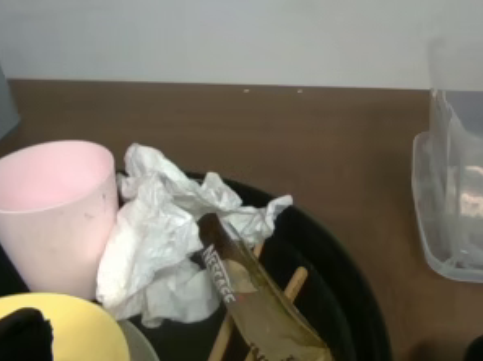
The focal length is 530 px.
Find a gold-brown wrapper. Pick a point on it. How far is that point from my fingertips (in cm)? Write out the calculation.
Where the fingertips would meet: pixel (298, 338), depth ≈ 9.5 cm
Gold-brown wrapper: pixel (288, 347), depth ≈ 26.7 cm
Ahead = object depth - fingertip depth = 26.7 - 9.5 = 17.2 cm
Right of the fingertips ≈ -0.5 cm
Down from the fingertips ≈ 6.8 cm
Total distance = √(ahead² + right² + down²) = √(17.2² + (-0.5)² + 6.8²) = 18.5 cm
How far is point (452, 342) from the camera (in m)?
0.30
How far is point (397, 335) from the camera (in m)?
0.31
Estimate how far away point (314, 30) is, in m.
0.60
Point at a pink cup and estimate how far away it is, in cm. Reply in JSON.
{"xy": [46, 189], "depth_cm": 33.4}
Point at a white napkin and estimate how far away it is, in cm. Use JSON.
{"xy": [153, 283], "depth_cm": 31.3}
